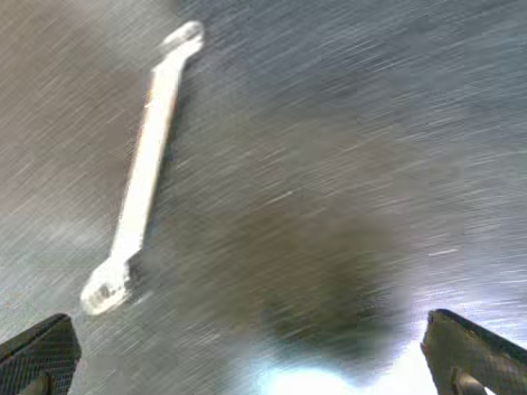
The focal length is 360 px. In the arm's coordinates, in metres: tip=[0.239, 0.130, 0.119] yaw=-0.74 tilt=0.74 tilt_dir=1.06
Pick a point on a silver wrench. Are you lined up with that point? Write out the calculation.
Silver wrench: pixel (140, 168)
Spot straight below the gripper: (294, 317)
Gap right in the image ≈ -0.105 m
Gap up in the image ≈ 0.093 m
Image right, in the arm's axes = (cos(yaw), sin(yaw)) = (cos(-0.74), sin(-0.74)) = (0.738, -0.674)
Image up, in the arm's axes = (-sin(yaw), cos(yaw)) = (0.674, 0.738)
Move = gap right × image right + gap up × image up = -0.105 × (0.738, -0.674) + 0.093 × (0.674, 0.738) = (-0.015, 0.139) m
Target = tip + move = (0.239, 0.130) + (-0.015, 0.139) = (0.224, 0.269) m
Length of the move = √((-0.015)² + 0.139²) = 0.140 m
Lined up (within 0.02 m)? 0.140 ≥ 0.02, so no
